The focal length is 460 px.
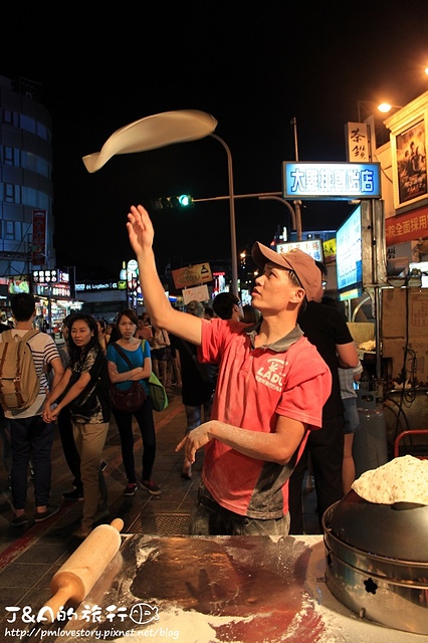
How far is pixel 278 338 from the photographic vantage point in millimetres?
2285

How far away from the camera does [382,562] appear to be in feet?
4.23

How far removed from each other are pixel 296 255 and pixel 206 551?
1449 millimetres

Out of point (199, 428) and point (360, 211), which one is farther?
point (360, 211)

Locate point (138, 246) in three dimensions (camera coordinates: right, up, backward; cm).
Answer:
(-39, 39, -238)

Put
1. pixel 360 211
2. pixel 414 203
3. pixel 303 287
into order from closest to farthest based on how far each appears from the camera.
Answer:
pixel 303 287
pixel 360 211
pixel 414 203

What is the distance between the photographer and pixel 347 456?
472 centimetres

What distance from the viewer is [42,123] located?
5562 centimetres

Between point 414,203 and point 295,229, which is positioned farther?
point 295,229

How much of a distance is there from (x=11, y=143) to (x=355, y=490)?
5878 cm

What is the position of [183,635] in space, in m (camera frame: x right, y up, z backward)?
(-0.09, -0.91, -1.33)

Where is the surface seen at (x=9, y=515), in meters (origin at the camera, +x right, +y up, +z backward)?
(-2.30, -2.19, -5.16)

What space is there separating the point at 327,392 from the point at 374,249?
4.17m

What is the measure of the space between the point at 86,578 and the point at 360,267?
227 inches

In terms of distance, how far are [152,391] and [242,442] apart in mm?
4223

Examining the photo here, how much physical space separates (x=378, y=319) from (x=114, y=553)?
5000 millimetres

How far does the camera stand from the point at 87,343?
498 centimetres

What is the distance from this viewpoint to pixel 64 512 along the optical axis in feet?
17.3

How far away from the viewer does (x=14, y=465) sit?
496cm

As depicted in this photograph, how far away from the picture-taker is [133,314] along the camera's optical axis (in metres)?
6.00

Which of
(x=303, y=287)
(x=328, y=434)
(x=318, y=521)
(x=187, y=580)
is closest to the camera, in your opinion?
(x=187, y=580)

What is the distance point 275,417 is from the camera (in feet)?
6.91

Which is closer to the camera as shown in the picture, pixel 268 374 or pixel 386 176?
pixel 268 374
